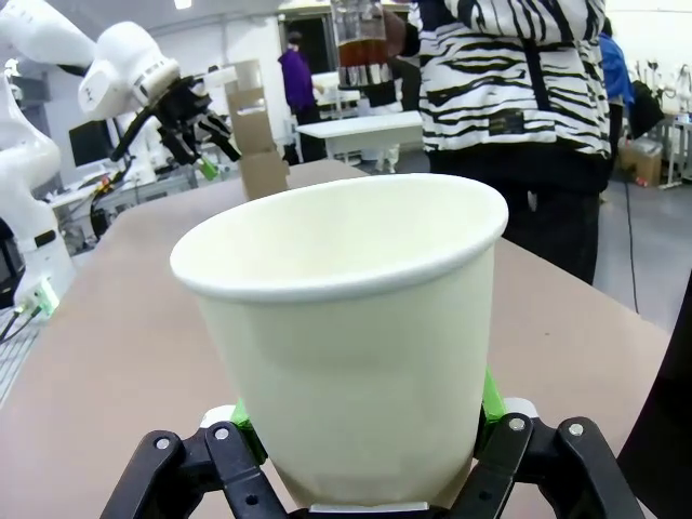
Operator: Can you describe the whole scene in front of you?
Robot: I'm holding a white paper cup in my black gripper with green pads, above a light brownish table. A white robot arm with a black gripper stands on the left, and a person in a black-and-white zebra-striped top is across the table holding a clear container of brown liquid. Behind them is a bright workspace with desks, equipment and other people.
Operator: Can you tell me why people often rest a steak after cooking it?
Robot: Resting lets the juices settle, so less runs out when the steak is cut.
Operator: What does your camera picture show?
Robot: It shows a white paper cup held in my gripper over a table, with another robot arm and several people in a bright workspace behind it.
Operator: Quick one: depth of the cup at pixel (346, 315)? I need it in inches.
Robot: 2.4 inches
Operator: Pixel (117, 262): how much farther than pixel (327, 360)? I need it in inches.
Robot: 20.5 inches
